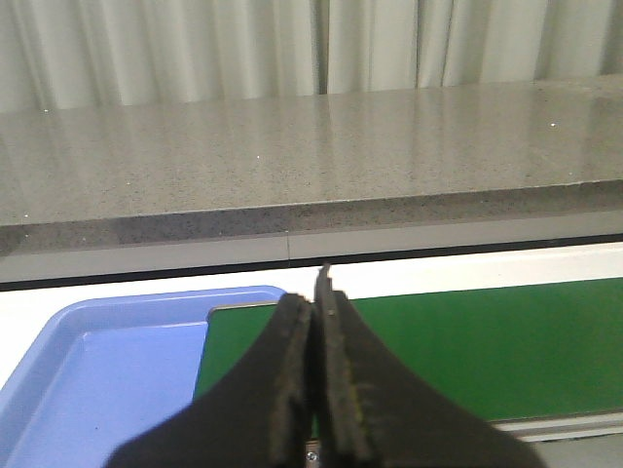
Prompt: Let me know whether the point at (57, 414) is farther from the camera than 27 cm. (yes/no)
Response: yes

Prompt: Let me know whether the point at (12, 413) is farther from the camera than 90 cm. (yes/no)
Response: no

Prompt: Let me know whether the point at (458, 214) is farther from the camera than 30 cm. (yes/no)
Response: yes

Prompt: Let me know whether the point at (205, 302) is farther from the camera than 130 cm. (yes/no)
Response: no

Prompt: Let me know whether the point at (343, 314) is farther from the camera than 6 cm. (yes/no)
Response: yes

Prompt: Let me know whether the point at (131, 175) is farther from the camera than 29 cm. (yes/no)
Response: yes

